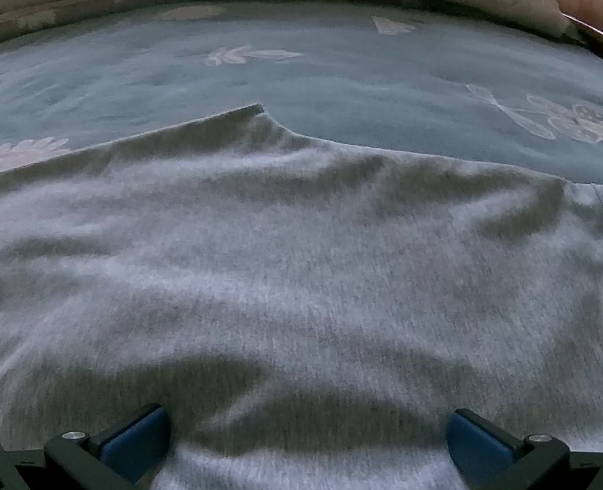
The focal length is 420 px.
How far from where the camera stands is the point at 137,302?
0.553 ft

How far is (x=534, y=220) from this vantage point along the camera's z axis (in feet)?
0.656

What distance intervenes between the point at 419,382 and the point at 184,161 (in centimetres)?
19.0

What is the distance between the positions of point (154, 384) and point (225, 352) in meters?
0.028

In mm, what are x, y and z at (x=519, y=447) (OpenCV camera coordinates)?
(51, 45, 82)

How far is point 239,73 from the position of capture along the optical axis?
414mm

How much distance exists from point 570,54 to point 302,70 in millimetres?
601

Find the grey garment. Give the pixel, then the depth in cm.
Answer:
[300,261], 19.1 cm

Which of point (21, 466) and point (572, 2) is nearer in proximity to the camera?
point (21, 466)

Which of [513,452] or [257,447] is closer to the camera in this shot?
[513,452]

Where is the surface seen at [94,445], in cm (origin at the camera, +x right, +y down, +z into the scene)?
(-5.0, 4.6, 8.6)

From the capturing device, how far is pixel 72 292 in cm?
17.8

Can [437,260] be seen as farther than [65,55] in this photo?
No

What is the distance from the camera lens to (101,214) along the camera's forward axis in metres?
0.224

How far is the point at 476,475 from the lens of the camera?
3.90 inches

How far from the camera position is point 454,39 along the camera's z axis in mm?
580

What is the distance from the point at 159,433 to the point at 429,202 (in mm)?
170

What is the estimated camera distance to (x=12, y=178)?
259mm
